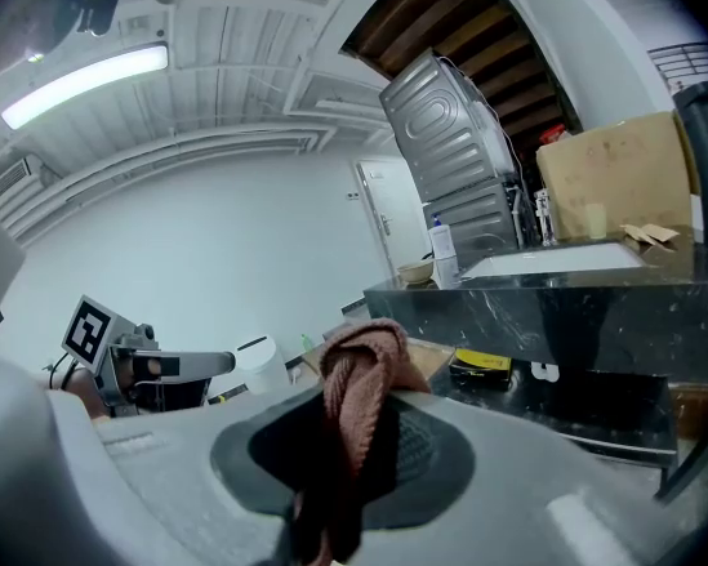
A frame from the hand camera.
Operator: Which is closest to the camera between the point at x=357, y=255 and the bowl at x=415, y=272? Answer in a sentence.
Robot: The bowl at x=415, y=272 is closer.
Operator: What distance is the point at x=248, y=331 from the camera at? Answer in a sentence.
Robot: The camera is 6.1 feet from the point at x=248, y=331.
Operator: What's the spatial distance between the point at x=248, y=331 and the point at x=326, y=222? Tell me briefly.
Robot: Approximately 5.4 feet.
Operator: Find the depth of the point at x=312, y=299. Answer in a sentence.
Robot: It's 7.6 feet away.
